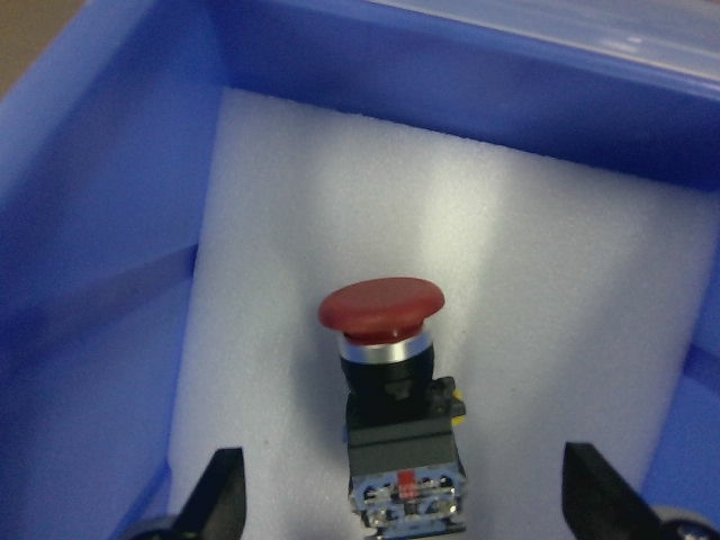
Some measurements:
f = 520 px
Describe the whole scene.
A blue plastic bin with a white lining holds a push-button switch with a red mushroom-shaped head, a silver collar and a dark body. Two dark gripper fingers reach in from the bottom edge of the view, one on each side of the switch.

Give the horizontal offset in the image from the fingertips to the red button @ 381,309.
6mm to the left

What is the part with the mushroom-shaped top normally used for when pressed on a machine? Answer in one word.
Stopping

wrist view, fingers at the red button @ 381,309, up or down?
up

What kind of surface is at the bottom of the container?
It is a white, foam-like sheet lining the bottom of a blue bin.

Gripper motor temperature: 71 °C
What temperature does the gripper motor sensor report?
71 °C

